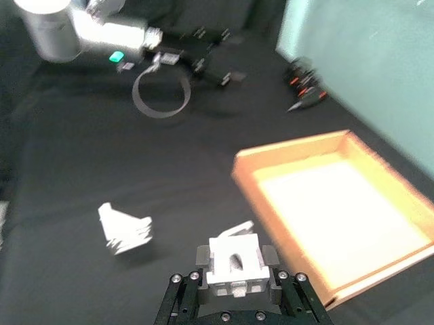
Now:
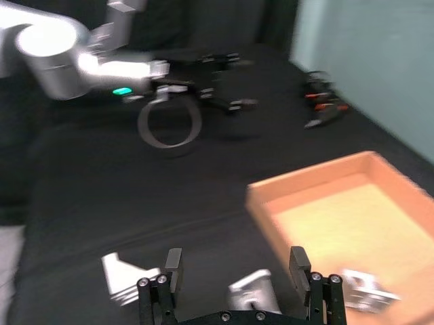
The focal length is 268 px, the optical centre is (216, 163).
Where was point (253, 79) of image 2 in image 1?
[241, 62]
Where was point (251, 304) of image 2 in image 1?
[235, 257]
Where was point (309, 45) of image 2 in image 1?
[294, 38]
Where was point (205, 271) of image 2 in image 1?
[193, 227]
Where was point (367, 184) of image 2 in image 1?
[343, 161]
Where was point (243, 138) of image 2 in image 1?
[231, 115]
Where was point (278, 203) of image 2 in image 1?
[262, 173]
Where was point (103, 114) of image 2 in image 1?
[92, 83]
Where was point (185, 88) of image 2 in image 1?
[177, 57]
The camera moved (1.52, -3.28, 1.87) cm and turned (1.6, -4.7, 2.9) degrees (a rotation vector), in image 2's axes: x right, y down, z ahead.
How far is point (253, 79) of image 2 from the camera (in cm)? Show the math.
In image 1: (241, 62)
Lens distortion: small
Without the rotation = (241, 62) rotated by (-1.6, 4.7, -2.9) degrees = (258, 68)
Shift in y = 68 - 79 = -11 px
Pixels from centre = 68 - 163 = -95 px
Depth = (focal length × move down - pixels from centre × move ahead) / shift = (268 × (-3.28) - (-95) × 1.87) / (-11) = (-879.04 - (-177.65)) / (-11) = -701.39 / (-11) = 63.8 cm
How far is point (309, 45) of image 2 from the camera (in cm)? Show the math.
In image 1: (294, 38)
Lens distortion: small
Without the rotation = (294, 38) rotated by (-1.6, 4.7, -2.9) degrees = (311, 39)
Shift in y = 39 - 45 = -6 px, too small to triangulate
Estimated depth ≈ 106.1 cm
